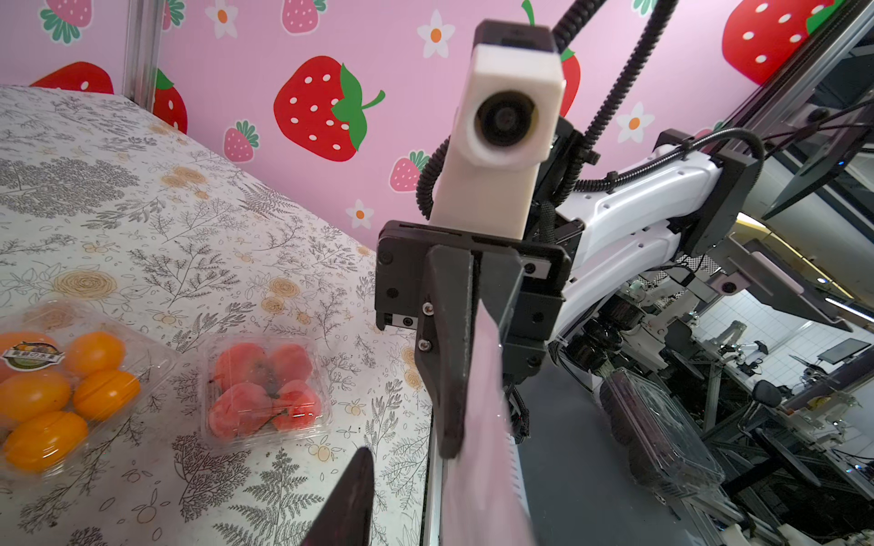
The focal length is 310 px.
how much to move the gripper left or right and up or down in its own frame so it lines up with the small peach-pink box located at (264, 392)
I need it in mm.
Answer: Left by 133 millimetres, down by 101 millimetres
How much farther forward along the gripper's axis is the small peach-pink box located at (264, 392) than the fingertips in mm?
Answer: Approximately 124 millimetres
